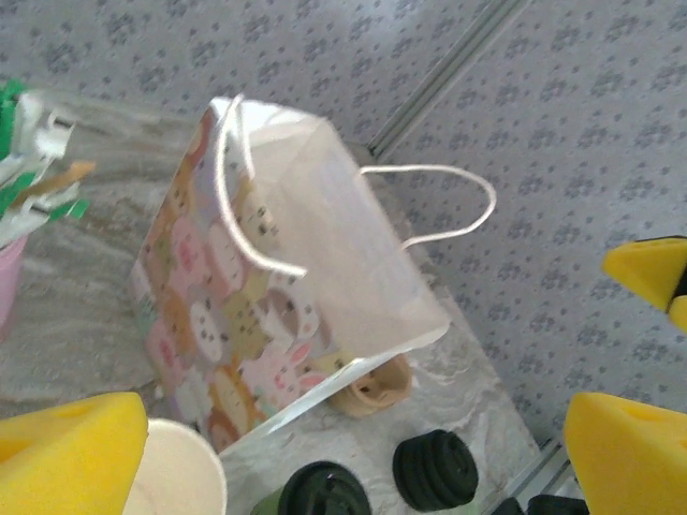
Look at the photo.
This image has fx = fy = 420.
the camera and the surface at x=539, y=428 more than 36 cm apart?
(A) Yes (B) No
(A)
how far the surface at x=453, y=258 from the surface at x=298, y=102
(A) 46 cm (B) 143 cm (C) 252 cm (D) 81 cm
(A)
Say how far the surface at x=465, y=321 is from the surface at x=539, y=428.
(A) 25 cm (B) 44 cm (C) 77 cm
(A)
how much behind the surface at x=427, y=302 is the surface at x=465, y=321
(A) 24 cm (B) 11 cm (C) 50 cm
(C)
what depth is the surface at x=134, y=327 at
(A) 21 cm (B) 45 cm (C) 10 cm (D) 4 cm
(B)
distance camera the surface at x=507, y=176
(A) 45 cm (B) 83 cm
(B)
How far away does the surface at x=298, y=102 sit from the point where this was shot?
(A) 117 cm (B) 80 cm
(B)
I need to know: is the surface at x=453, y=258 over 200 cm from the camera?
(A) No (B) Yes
(A)
